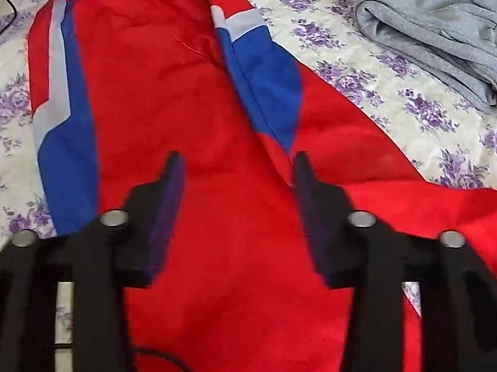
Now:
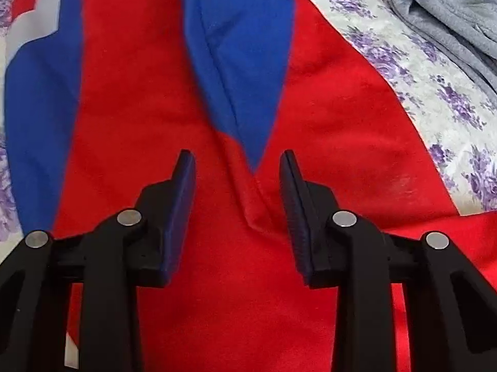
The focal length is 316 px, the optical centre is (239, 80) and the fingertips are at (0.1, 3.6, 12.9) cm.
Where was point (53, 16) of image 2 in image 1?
[66, 103]
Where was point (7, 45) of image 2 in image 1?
[34, 132]
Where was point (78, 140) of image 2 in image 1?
[103, 201]
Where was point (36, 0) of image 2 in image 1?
[49, 90]
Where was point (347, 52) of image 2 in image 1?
[320, 86]
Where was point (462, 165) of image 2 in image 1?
[430, 171]
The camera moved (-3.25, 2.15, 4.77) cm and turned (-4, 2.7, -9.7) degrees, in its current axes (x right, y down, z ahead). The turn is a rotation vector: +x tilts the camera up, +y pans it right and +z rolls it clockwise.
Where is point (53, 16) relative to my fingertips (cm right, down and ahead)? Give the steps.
Match in image 1: (66, 103)
Lens distortion: too large to triangulate
Depth by eye ≈ 18.9 cm
Right of the camera ≈ -13.0 cm
Down from the camera ≈ -4.5 cm
Offset = (right, down, depth) − fingertips = (-13.0, -4.5, 18.9) − (0.1, 3.6, 12.9) = (-13.1, -8.1, 6.0) cm
Would the fingertips close on that exact spot? no
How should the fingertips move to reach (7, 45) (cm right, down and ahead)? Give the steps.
Match in image 1: (34, 132)
Lens distortion: too large to triangulate
Depth by eye ≈ 16.4 cm
Right of the camera ≈ -15.2 cm
Down from the camera ≈ -2.3 cm
Offset = (right, down, depth) − fingertips = (-15.2, -2.3, 16.4) − (0.1, 3.6, 12.9) = (-15.3, -5.9, 3.5) cm
Would the fingertips close on that exact spot? no
